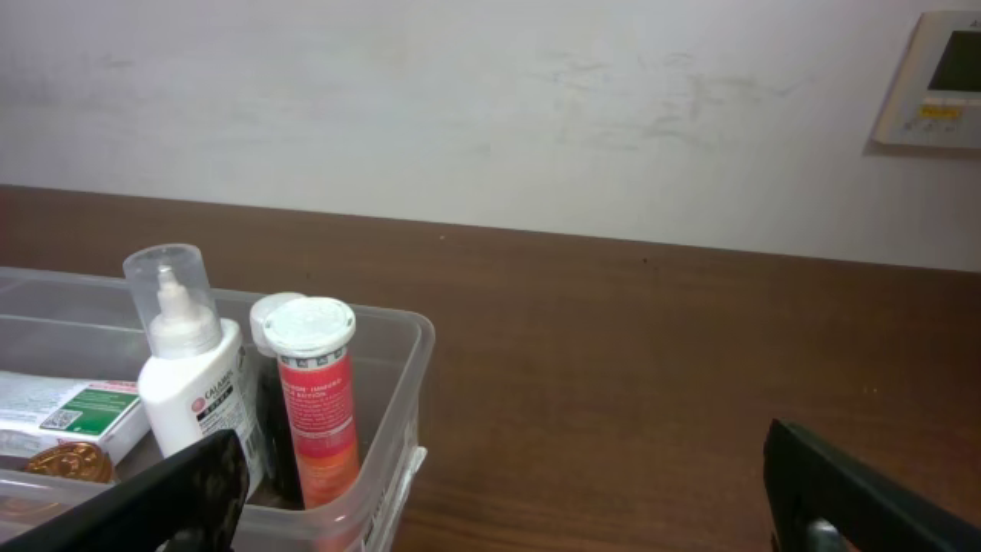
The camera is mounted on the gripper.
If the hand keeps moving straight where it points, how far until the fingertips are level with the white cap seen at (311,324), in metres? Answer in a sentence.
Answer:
The axial distance from the jaws to the white cap seen at (311,324) is 0.094 metres.
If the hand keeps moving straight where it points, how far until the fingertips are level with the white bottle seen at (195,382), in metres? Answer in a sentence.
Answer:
The axial distance from the jaws to the white bottle seen at (195,382) is 0.112 metres.
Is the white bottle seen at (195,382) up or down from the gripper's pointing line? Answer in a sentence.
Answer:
To aim directly at the white bottle seen at (195,382), the end effector must shift, in its own frame, down.
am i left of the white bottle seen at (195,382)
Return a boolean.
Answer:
False
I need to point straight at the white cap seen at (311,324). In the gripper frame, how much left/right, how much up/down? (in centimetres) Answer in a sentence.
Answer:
To center the white cap seen at (311,324) on the tool axis, the gripper moves 6.8 centimetres left and 2.6 centimetres down.
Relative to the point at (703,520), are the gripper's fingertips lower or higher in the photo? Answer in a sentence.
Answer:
The gripper's fingertips are higher in the photo.
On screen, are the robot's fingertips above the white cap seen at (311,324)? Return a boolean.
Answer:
False.
